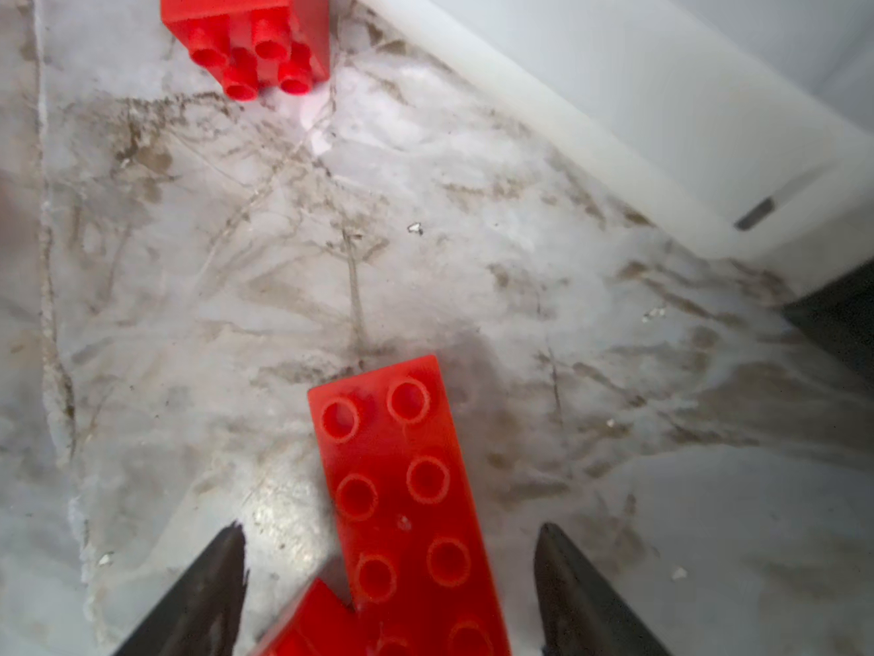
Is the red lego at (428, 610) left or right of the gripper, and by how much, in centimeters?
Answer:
right by 0.9
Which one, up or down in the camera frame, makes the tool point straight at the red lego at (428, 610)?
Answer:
down
